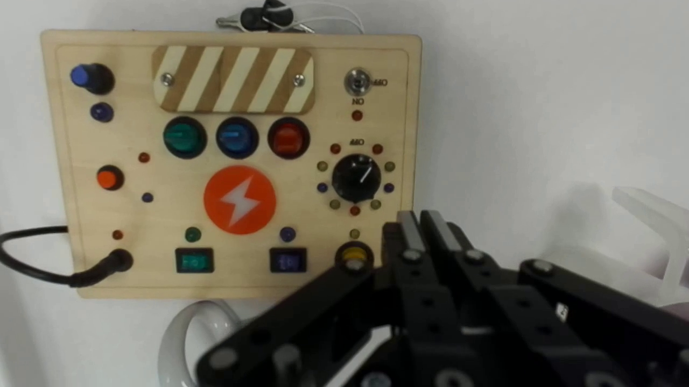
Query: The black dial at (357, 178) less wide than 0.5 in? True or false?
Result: False.
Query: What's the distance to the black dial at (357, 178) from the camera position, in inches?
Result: 8.1 in.
